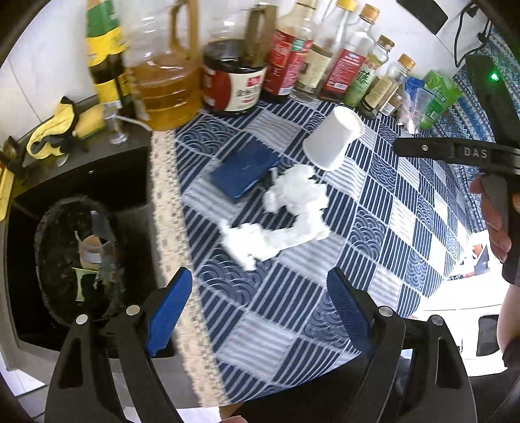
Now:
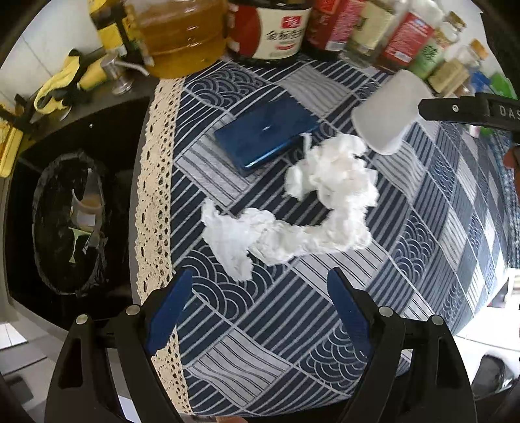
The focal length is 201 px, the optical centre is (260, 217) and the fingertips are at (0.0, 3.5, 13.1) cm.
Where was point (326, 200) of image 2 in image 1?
[293, 210]
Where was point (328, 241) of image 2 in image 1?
[299, 236]
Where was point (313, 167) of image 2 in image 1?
[281, 190]
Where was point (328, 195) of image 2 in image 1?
[294, 206]
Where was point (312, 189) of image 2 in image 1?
[282, 205]
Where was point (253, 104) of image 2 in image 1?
[232, 150]
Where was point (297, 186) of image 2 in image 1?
[272, 204]
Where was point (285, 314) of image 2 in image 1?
[282, 295]
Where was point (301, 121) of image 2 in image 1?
[267, 159]
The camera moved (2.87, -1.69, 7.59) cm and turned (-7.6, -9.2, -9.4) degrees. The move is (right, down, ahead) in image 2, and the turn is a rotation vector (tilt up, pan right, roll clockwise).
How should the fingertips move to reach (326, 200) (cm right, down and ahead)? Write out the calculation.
In image 1: (293, 210)
Lens distortion: small
Without the rotation = (293, 210) rotated by (7.6, 9.2, 9.4) degrees = (331, 191)
Parallax in y = 191 − 200 = -9 px, too small to triangulate
Depth ≈ 15.1 cm
Right of the camera ≈ 5.1 cm
Down from the camera ≈ -1.4 cm
Offset = (right, down, depth) − fingertips = (5.1, -1.4, 15.1) − (0.0, 3.5, 13.1) = (5.1, -4.9, 2.0) cm
Would the fingertips close on that exact spot? no
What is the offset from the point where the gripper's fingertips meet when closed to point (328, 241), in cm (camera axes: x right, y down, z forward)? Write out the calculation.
In image 1: (299, 236)
Lens distortion: too large to triangulate
Depth ≈ 13.9 cm
Right of the camera ≈ 4.9 cm
Down from the camera ≈ 1.7 cm
Offset = (right, down, depth) − fingertips = (4.9, 1.7, 13.9) − (0.0, 3.5, 13.1) = (4.9, -1.8, 0.8) cm
Would the fingertips close on that exact spot? maybe
